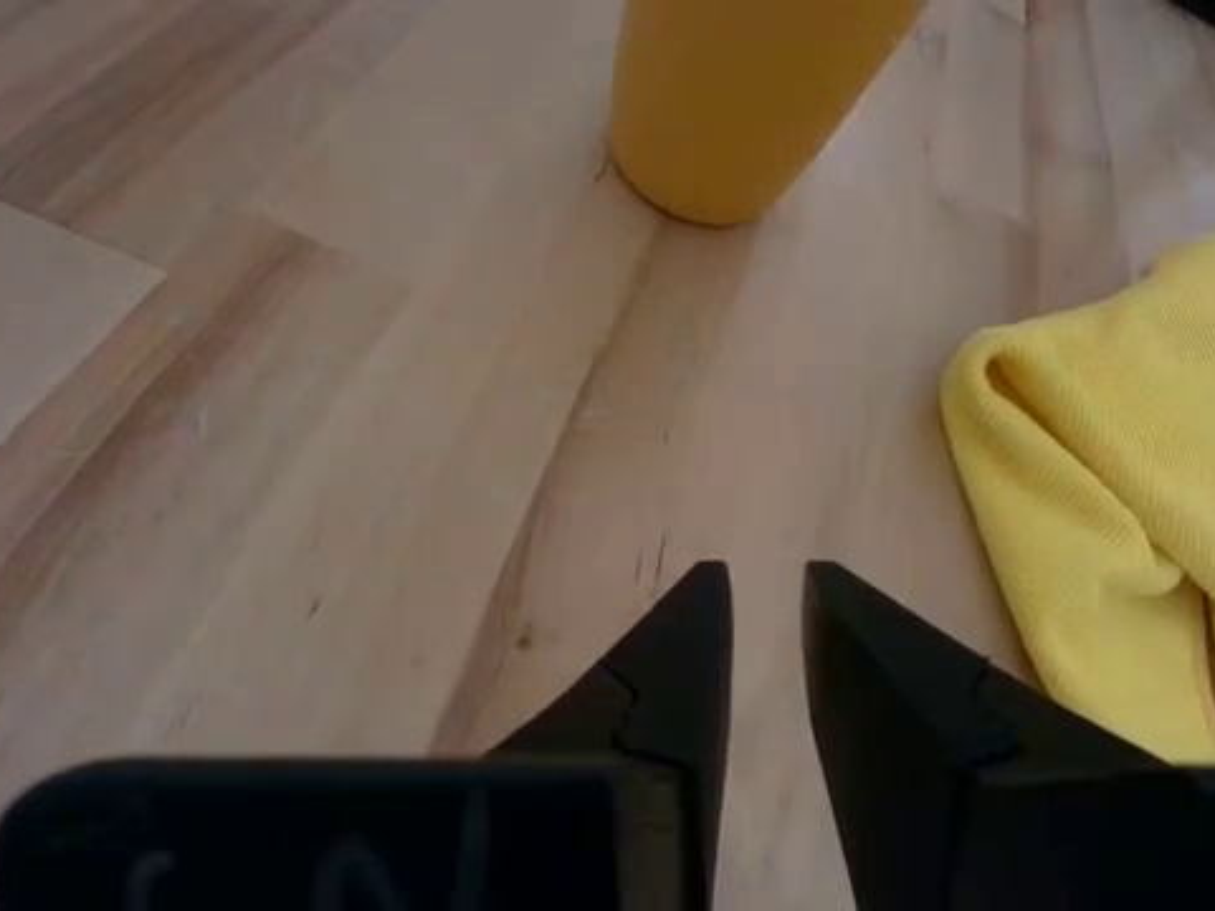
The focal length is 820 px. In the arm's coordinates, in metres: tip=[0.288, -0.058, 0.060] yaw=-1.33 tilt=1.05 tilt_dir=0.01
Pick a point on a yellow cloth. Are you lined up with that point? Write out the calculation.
Yellow cloth: at (1175, 489)
Where the gripper would land if lowered vertically: (624, 757)
Offset right in the picture ≈ 0.142 m
Offset up in the picture ≈ 0.079 m
Picture right, in the arm's axes = (cos(yaw), sin(yaw)) = (cos(-1.33), sin(-1.33)) = (0.238, -0.971)
Picture up, in the arm's axes = (-sin(yaw), cos(yaw)) = (0.971, 0.238)
Move = offset right × picture right + offset up × picture up = 0.142 × (0.238, -0.971) + 0.079 × (0.971, 0.238) = (0.111, -0.119) m
Target = tip + move = (0.288, -0.058) + (0.111, -0.119) = (0.399, -0.177) m
Length of the move = √(0.111² + (-0.119)²) = 0.163 m
Lined up (within 0.02 m)? 0.163 ≥ 0.02, so no
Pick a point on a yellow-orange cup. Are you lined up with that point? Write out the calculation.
Yellow-orange cup: at (740, 72)
Where the gripper would land if lowered vertically: (624, 757)
Offset right in the picture ≈ 0.002 m
Offset up in the picture ≈ 0.155 m
Picture right, in the arm's axes = (cos(yaw), sin(yaw)) = (cos(-1.33), sin(-1.33)) = (0.238, -0.971)
Picture up, in the arm's axes = (-sin(yaw), cos(yaw)) = (0.971, 0.238)
Move = offset right × picture right + offset up × picture up = 0.002 × (0.238, -0.971) + 0.155 × (0.971, 0.238) = (0.151, 0.035) m
Target = tip + move = (0.288, -0.058) + (0.151, 0.035) = (0.439, -0.023) m
Length of the move = √(0.151² + 0.035²) = 0.155 m
Lined up (within 0.02 m)? 0.155 ≥ 0.02, so no
